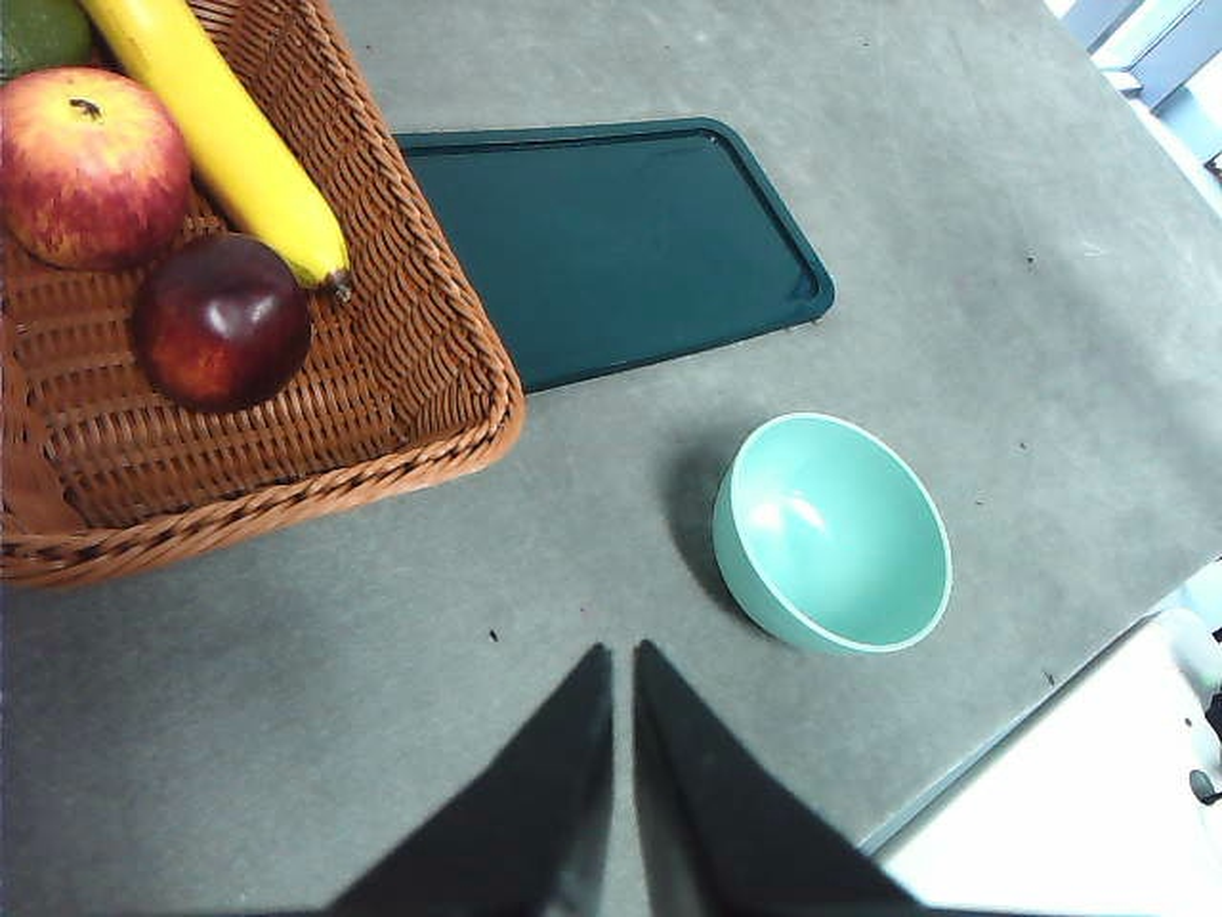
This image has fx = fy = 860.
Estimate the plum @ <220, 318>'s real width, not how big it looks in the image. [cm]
6.6 cm.

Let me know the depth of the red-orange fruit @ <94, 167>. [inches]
12.2 in.

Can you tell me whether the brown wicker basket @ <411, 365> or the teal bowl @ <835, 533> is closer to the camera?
The brown wicker basket.

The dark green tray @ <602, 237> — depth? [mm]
502 mm.

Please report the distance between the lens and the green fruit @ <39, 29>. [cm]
34.0 cm.

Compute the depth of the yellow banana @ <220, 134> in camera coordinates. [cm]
36.5 cm.

